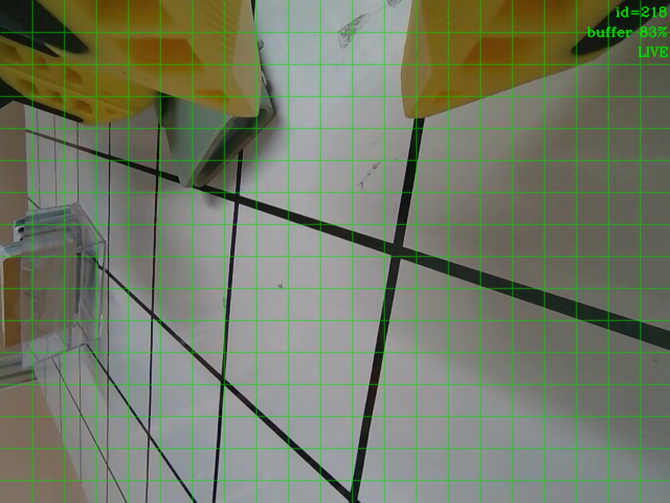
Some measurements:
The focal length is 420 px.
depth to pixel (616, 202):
9.2 cm
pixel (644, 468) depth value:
9.1 cm
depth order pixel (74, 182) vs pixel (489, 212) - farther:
pixel (74, 182)
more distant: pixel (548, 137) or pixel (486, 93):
pixel (548, 137)
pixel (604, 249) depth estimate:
9.4 cm
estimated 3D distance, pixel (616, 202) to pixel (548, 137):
2.2 cm
